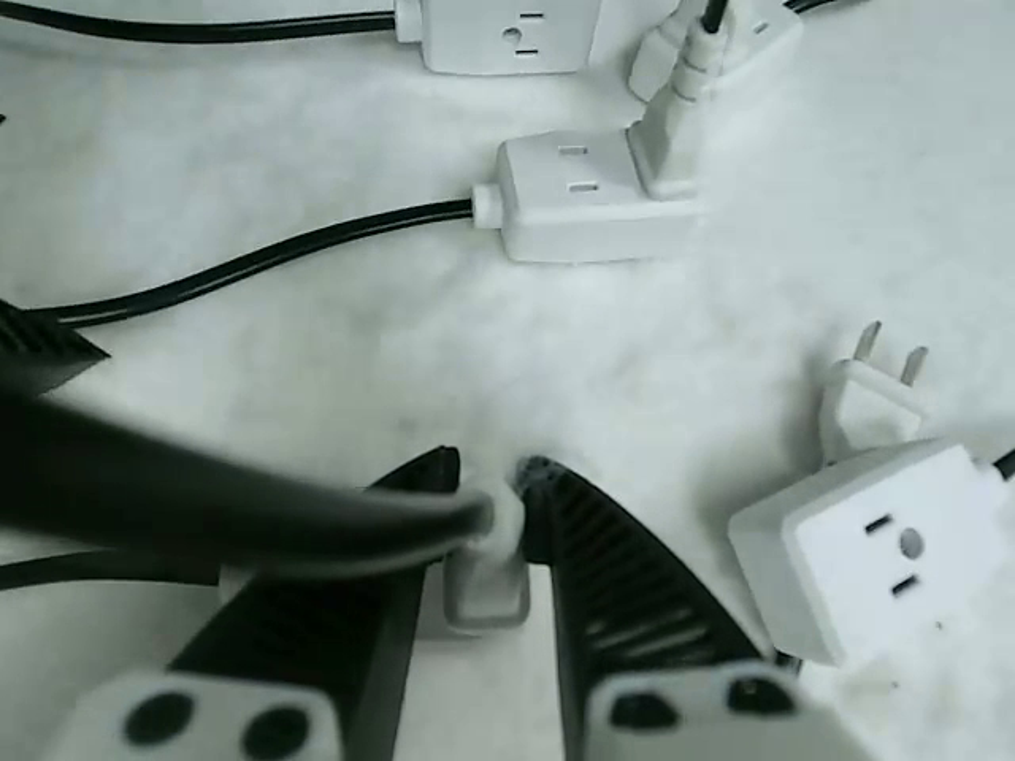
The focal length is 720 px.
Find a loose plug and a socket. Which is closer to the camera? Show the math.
Loose plug: at (863, 397), depth ≈ 16.7 cm
Socket: at (882, 549), depth ≈ 13.7 cm
Compare the depths: 13.7 < 16.7
Closer: socket
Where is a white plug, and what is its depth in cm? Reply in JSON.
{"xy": [486, 595], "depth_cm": 12.0}
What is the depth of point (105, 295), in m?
0.169
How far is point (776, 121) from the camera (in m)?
0.221
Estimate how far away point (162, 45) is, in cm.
21.5
